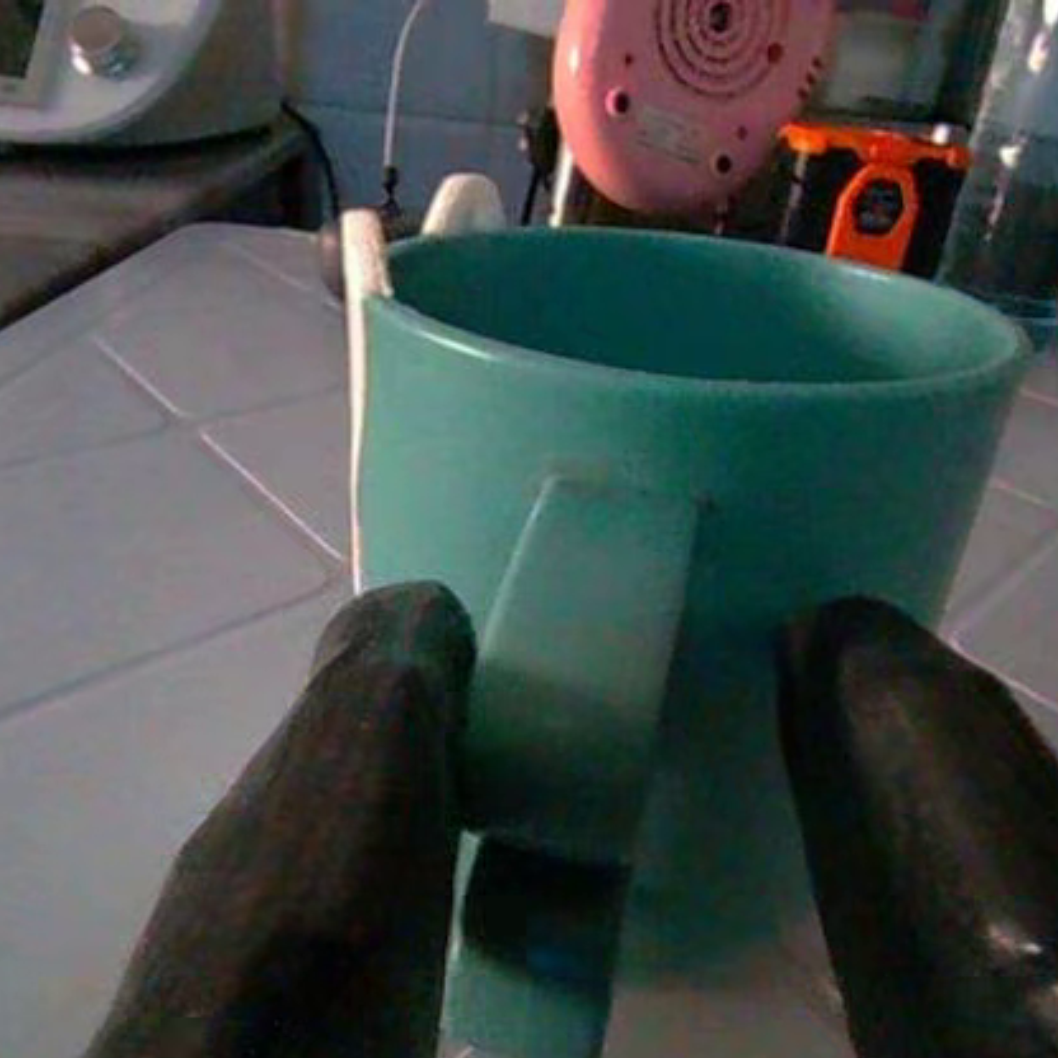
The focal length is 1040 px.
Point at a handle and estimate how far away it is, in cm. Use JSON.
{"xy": [581, 634], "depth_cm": 8.5}
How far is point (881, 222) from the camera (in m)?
0.463
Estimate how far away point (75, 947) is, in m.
0.146
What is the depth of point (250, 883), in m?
0.061
